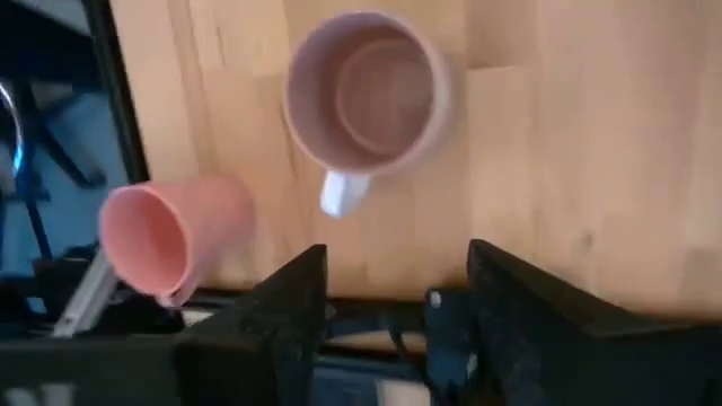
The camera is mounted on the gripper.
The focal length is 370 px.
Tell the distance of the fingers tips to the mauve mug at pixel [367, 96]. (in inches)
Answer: 8.0
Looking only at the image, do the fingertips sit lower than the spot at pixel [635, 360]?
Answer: no
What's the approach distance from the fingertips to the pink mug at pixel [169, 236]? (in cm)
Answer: 17.4
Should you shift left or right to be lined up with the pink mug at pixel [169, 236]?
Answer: left
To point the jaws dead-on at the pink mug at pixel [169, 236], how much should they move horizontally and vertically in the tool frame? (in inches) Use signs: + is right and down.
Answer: -6.6, 2.9
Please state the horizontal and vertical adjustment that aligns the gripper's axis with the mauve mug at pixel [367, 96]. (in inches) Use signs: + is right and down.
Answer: -0.2, -1.3
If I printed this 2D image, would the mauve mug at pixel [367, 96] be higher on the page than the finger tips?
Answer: yes
